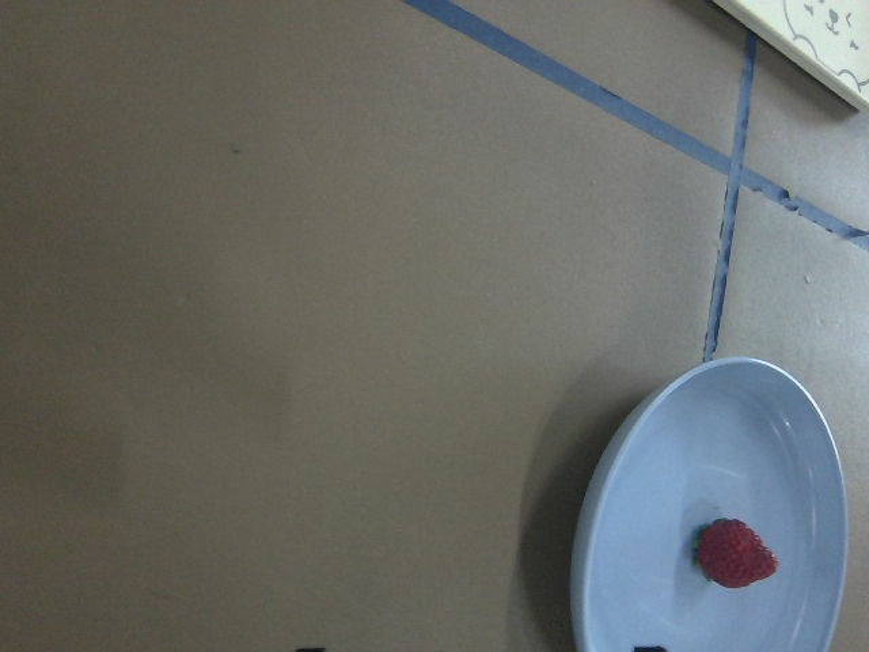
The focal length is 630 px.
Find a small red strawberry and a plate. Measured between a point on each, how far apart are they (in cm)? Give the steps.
Small red strawberry: pixel (735, 557), depth ≈ 30.7 cm
Plate: pixel (731, 442), depth ≈ 33.5 cm
Gap in the image plane ≈ 5.3 cm
Depth gap = 33.5 − 30.7 = 2.8 cm
Total distance = √(gap in the image plane² + depth gap²) = √(5.3² + 2.8²) = 6.0 cm
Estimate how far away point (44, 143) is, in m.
0.182
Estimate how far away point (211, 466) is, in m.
0.206
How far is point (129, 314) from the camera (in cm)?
19.4
